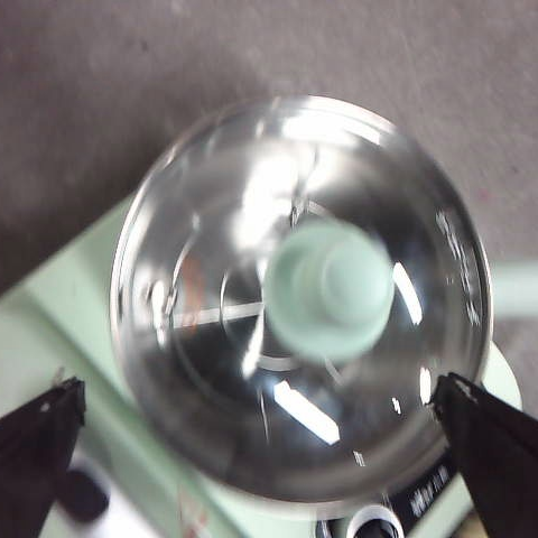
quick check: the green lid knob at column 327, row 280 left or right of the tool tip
right
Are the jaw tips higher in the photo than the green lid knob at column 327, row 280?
no
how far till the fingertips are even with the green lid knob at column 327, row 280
4.5cm
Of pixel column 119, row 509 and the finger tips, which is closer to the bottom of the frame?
pixel column 119, row 509
